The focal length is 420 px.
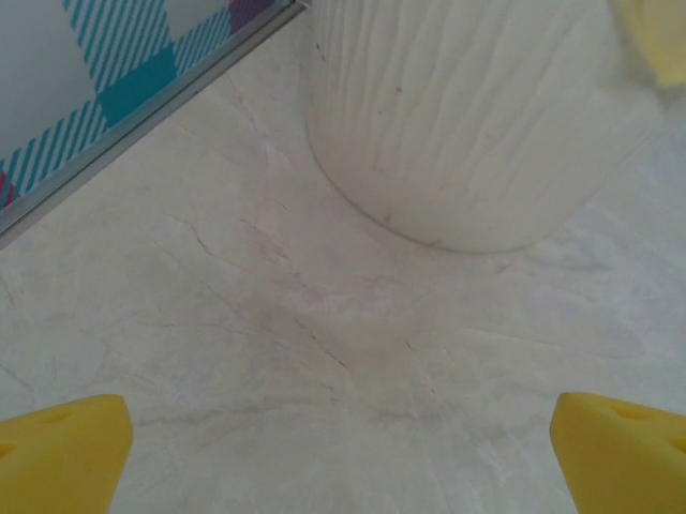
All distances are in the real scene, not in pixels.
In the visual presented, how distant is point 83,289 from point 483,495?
23.4 cm

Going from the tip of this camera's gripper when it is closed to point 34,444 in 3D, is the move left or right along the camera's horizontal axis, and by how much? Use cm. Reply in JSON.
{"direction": "left", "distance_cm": 5.0}

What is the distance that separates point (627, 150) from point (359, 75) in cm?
12.7

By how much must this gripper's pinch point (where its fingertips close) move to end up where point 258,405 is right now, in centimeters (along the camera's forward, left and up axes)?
(11.8, 4.0, -3.9)

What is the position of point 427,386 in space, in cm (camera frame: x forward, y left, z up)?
(23.0, -4.9, -7.0)

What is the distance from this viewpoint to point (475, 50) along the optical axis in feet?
0.518

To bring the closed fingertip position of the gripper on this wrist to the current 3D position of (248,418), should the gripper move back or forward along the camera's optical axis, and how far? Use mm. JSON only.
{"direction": "forward", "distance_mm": 114}

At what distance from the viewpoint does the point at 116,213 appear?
0.254 meters

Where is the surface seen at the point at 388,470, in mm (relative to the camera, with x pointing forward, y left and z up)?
(205, -25, -104)

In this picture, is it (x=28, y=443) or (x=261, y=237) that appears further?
(x=261, y=237)

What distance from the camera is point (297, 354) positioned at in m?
0.227

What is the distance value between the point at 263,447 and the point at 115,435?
0.414 ft

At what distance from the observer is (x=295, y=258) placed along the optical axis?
258 millimetres

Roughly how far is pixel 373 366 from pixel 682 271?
0.248 metres

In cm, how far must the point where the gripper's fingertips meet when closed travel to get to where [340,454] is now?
12.8

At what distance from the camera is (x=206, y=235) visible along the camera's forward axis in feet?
0.842

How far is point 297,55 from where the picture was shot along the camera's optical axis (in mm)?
362

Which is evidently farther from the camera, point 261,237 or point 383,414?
point 261,237

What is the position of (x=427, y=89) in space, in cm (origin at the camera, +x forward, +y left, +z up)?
(18.4, -4.0, 7.4)

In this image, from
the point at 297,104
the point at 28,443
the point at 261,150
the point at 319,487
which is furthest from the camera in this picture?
the point at 297,104

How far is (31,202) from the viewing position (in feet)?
0.914

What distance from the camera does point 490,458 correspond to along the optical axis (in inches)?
8.46

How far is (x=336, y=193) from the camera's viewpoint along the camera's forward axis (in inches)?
11.38

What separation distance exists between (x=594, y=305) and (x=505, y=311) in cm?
6.6

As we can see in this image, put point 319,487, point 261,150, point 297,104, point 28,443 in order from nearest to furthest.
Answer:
point 28,443, point 319,487, point 261,150, point 297,104

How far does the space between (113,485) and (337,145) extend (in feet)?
0.700
